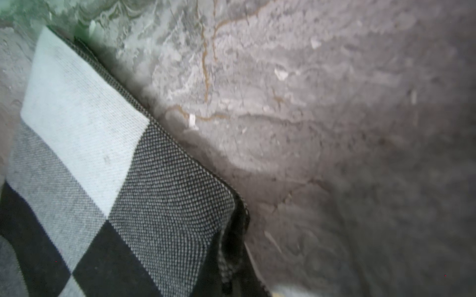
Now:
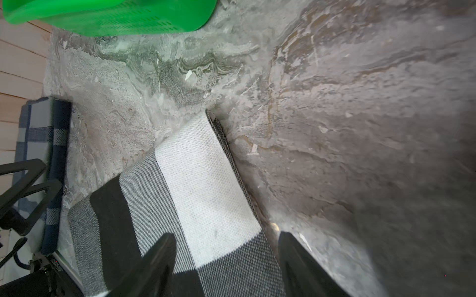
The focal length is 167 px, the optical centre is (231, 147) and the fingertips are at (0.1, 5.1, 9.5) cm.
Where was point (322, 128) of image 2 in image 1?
[279, 73]
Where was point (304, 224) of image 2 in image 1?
[269, 218]
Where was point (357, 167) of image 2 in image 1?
[334, 124]
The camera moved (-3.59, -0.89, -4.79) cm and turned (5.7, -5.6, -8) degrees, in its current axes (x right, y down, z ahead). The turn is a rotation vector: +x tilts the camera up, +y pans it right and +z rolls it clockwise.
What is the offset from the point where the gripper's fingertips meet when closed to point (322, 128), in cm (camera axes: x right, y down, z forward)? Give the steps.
Match in image 1: (279, 73)
Lens distortion: small
Without the rotation = (279, 73) rotated by (-5.7, 5.6, 8) degrees = (304, 98)
Parallax in y = 98 - 128 = -30 px
Pixels from centre = 98 - 147 = -49 px
Depth = (focal length * move down - pixels from centre * move ahead) / parallax = (167 * (-0.89) - (-49) * (-4.79)) / (-30) = (-148.63 - 234.71) / (-30) = -383.34 / (-30) = 12.8 cm
Right of the camera: about 7.0 cm
Down from the camera: about -1.3 cm
Offset = (right, down, depth) - fingertips = (7.0, -1.3, 12.8) - (0.1, 5.1, 9.5) = (6.9, -6.4, 3.3) cm
Between the fingers? no
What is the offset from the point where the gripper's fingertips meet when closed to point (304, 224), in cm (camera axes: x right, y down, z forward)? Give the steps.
Match in image 1: (269, 218)
Lens distortion: small
Without the rotation = (269, 218) rotated by (-5.7, 5.6, 8) degrees = (277, 247)
Parallax in x = 277 - 304 = -27 px
Pixels from centre = 277 - 231 = 46 px
Depth = (focal length * move right - pixels from centre * move ahead) / parallax = (167 * (-3.59) - 46 * (-4.79)) / (-27) = (-599.53 - (-220.34)) / (-27) = -379.19 / (-27) = 14.0 cm
Right of the camera: about 6.2 cm
Down from the camera: about 6.1 cm
Offset = (right, down, depth) - fingertips = (6.2, 6.1, 14.0) - (0.1, 5.1, 9.5) = (6.1, 1.0, 4.5) cm
Between the fingers? no
